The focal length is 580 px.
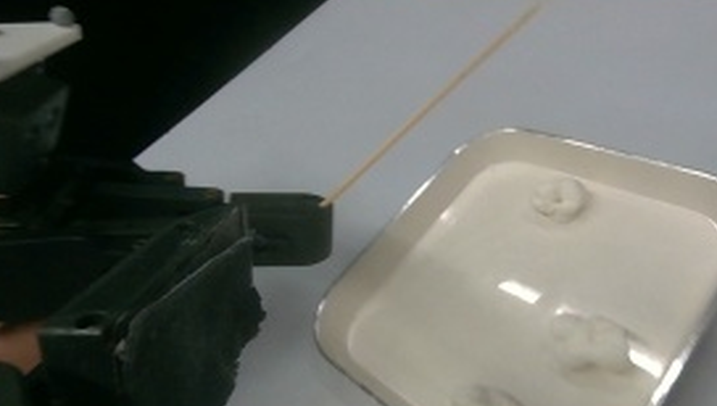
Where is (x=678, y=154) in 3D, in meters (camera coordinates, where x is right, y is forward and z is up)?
(0.152, 0.254, 0.023)

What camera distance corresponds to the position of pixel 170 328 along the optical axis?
0.232ft

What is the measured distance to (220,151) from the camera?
1.540 ft

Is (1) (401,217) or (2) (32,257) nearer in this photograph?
(2) (32,257)

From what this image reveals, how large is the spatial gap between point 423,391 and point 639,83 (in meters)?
0.203

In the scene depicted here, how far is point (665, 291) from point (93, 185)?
223 millimetres

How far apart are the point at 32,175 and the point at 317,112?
0.830ft

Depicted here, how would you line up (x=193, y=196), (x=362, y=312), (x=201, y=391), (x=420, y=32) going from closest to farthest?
1. (x=201, y=391)
2. (x=193, y=196)
3. (x=362, y=312)
4. (x=420, y=32)

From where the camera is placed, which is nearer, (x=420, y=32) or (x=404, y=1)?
(x=420, y=32)

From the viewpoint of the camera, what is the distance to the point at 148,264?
7.4 cm

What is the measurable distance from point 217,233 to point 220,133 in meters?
0.421

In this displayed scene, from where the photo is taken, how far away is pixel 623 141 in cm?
27.6

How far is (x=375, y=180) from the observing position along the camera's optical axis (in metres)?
0.350

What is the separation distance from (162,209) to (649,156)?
0.218 meters

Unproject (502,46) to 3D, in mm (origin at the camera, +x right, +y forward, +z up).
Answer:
(100, 388, 109)

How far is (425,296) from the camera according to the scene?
0.883 ft

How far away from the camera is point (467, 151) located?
302 millimetres

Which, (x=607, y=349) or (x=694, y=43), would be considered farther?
(x=694, y=43)

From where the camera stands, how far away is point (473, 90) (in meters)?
0.367

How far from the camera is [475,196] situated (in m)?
0.299

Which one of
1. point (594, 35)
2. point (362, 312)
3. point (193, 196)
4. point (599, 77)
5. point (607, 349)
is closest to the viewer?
point (607, 349)

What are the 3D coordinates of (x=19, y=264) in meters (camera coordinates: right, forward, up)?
(-0.112, 0.207, -0.021)

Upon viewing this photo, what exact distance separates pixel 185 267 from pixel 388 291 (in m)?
0.212
